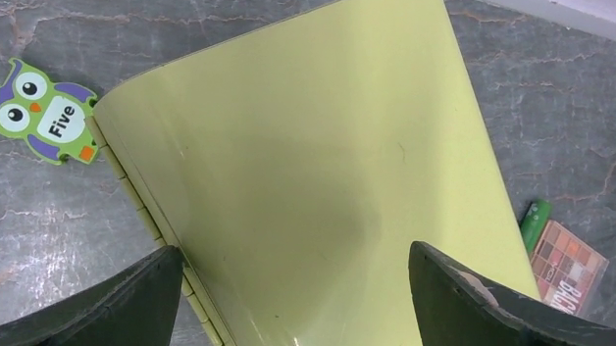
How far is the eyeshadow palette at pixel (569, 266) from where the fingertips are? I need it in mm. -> 442
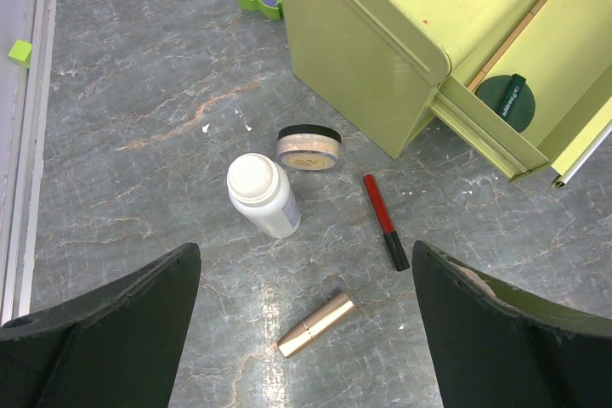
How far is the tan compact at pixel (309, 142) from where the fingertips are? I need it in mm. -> 194
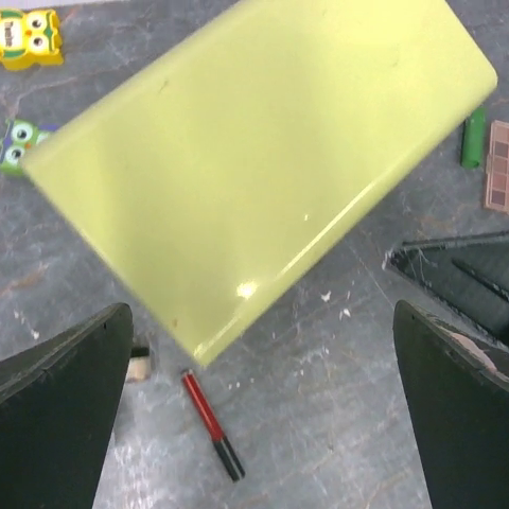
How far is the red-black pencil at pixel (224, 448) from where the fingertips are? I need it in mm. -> 291
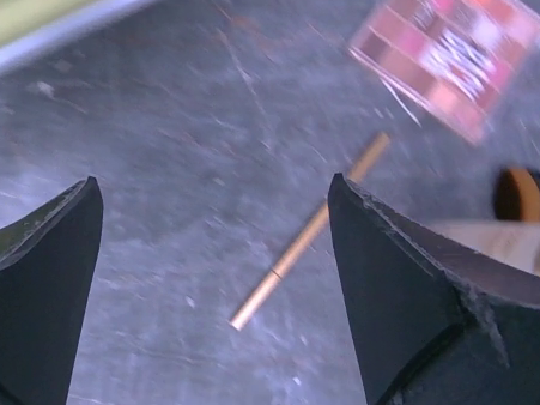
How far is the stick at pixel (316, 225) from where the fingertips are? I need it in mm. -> 187
